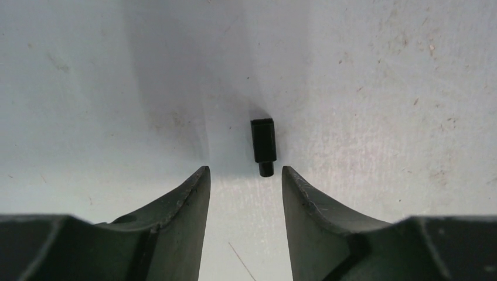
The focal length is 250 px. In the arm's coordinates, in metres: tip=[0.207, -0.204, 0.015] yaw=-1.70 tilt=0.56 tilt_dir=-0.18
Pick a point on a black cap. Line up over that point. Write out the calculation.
Black cap: at (263, 125)
Going straight down, the gripper lands at: (245, 164)
Offset right in the image: about 0.010 m
Offset up in the image: about 0.027 m
Image right, in the arm's axes = (cos(yaw), sin(yaw)) = (cos(-1.70), sin(-1.70)) = (-0.129, -0.992)
Image up, in the arm's axes = (-sin(yaw), cos(yaw)) = (0.992, -0.129)
Move = offset right * image right + offset up * image up = 0.010 * (-0.129, -0.992) + 0.027 * (0.992, -0.129) = (0.025, -0.013) m
Goal = tip + move = (0.207, -0.204) + (0.025, -0.013) = (0.232, -0.217) m
Distance to move = sqrt(0.025^2 + (-0.013)^2) = 0.028 m
Lined up before moving (within 0.02 m)? 0.028 >= 0.02, so no
